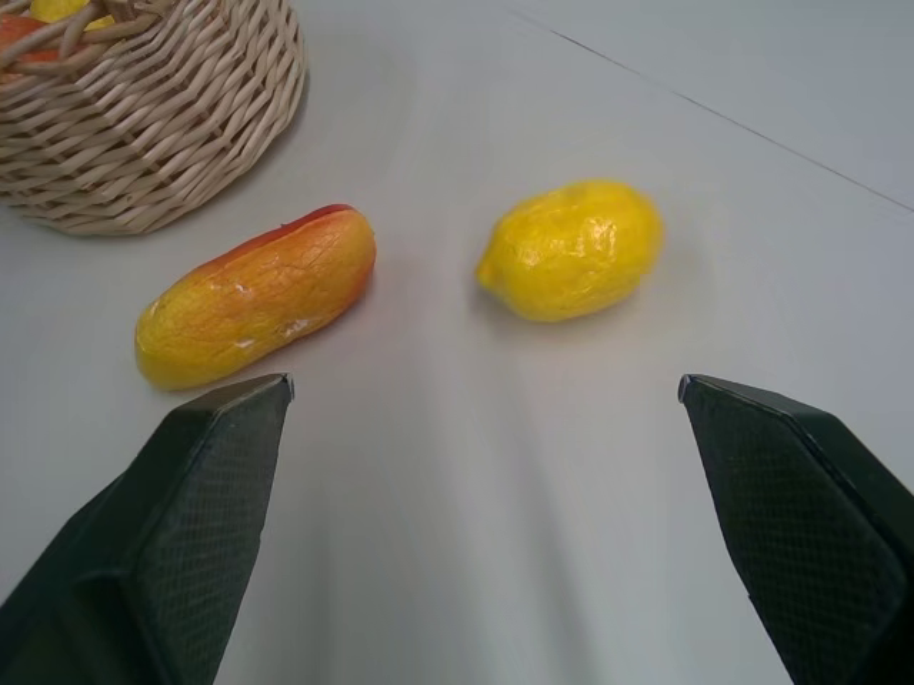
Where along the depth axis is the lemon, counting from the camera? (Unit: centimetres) Around 21.2 cm.
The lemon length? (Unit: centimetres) Around 7.6 cm.
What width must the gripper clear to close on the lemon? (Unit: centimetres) Around 5.1 cm.
